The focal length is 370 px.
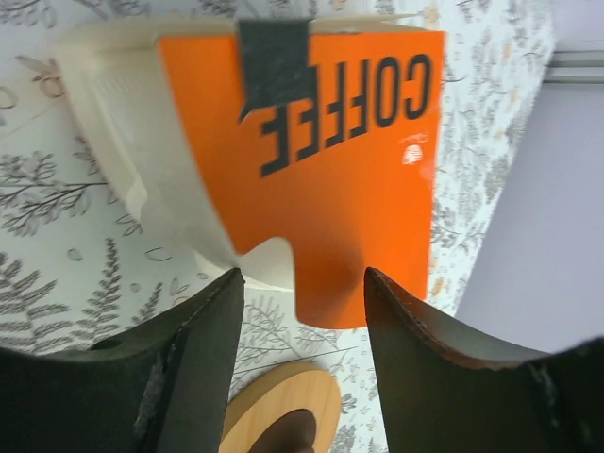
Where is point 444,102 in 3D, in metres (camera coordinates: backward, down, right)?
(-0.274, -0.095, 0.103)

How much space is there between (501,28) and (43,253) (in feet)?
1.196

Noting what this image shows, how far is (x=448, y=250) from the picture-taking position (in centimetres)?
36.3

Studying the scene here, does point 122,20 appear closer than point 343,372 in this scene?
Yes

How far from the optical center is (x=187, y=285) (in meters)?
0.157

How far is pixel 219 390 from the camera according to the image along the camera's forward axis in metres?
0.109

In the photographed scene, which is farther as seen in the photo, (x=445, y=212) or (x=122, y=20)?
(x=445, y=212)

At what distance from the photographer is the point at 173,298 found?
0.154m

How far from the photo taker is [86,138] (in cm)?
11.5

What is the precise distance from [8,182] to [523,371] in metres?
0.130

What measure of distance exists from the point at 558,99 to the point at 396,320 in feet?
1.580

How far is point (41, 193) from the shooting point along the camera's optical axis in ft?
0.363

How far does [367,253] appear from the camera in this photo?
14.6 centimetres

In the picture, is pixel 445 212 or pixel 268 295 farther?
pixel 445 212

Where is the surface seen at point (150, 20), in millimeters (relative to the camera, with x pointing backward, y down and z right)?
(-119, -68, -50)

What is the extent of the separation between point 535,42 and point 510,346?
427mm

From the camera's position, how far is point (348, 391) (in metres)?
0.294
